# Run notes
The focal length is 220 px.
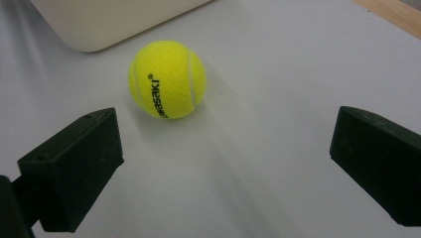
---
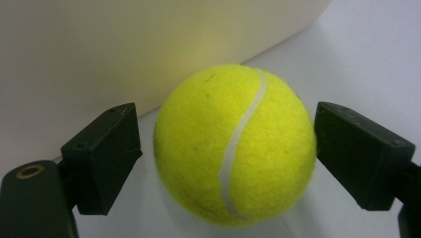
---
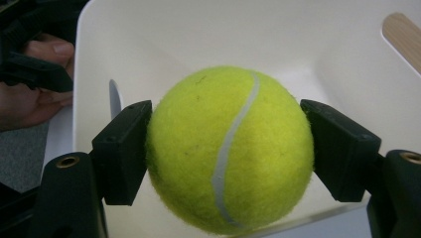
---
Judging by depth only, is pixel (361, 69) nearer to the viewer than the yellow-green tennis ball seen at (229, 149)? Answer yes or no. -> no
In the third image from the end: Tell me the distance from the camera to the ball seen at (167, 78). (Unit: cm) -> 16.0 cm
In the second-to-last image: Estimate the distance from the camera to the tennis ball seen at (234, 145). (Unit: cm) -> 6.9 cm
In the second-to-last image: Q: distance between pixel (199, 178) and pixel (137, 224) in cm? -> 6.7 cm
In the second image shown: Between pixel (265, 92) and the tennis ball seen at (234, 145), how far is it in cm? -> 2.3 cm
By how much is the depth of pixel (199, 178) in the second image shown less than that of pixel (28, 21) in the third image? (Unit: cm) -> 12.2 cm
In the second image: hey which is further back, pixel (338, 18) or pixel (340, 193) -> pixel (338, 18)
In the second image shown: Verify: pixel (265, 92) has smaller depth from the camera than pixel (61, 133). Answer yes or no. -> yes
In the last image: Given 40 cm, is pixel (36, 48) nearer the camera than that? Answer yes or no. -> yes
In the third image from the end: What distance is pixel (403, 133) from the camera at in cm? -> 6.6 cm
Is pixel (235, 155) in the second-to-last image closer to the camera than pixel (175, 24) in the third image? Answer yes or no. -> yes
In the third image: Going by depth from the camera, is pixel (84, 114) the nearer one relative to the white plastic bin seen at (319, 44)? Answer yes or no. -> yes
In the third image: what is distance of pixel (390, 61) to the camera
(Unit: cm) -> 20.4 cm
